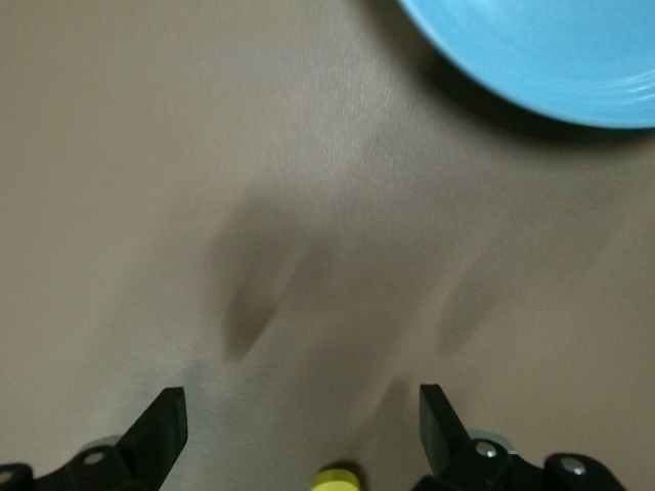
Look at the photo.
Should you shift left or right to be lined up with the blue plate at pixel (574, 60)?

Right.

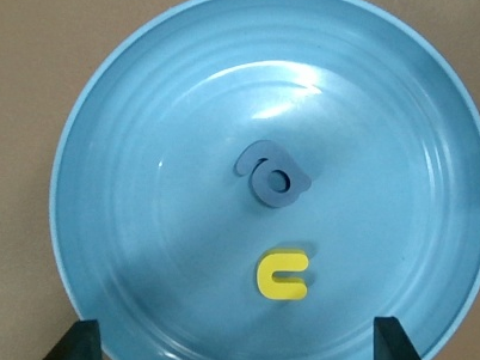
Should you shift left or right to be lined up with the blue plate at pixel (164, 232)?

Left.

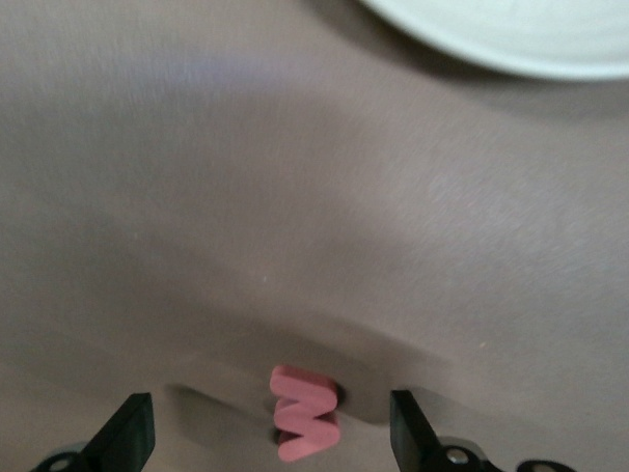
Should you shift left or right to be lined up with the pink zigzag letter at pixel (304, 415)?

Right.

